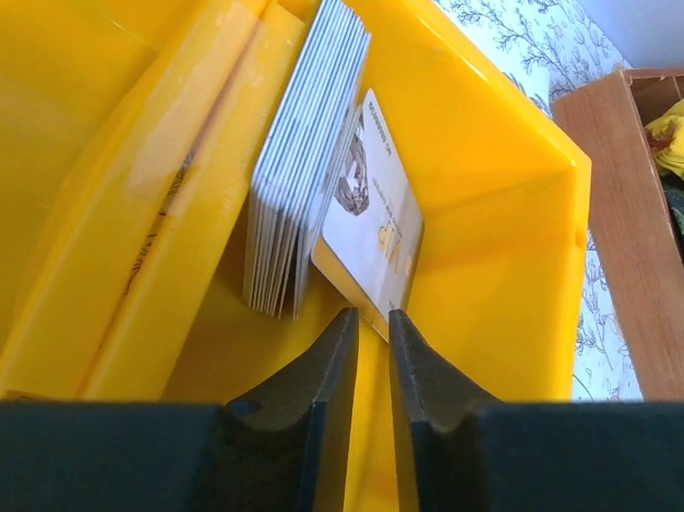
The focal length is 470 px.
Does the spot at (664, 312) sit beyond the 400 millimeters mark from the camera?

No

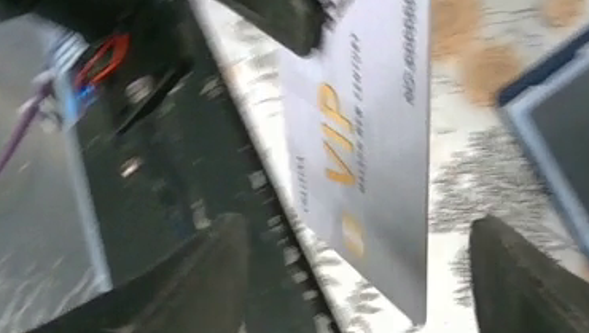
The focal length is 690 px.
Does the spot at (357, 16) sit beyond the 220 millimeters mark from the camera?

No

